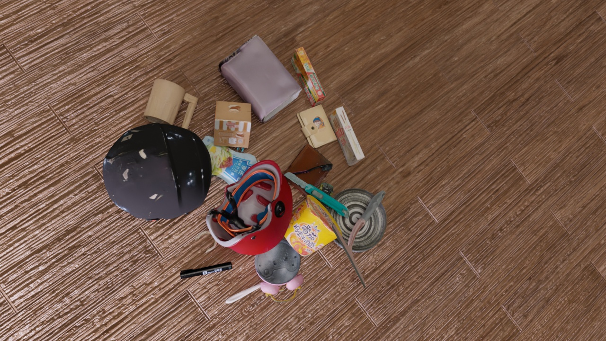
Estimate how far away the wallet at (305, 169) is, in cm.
121.6
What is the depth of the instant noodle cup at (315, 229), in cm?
112.9
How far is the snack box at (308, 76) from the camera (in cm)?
124.4
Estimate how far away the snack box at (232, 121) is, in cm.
115.4
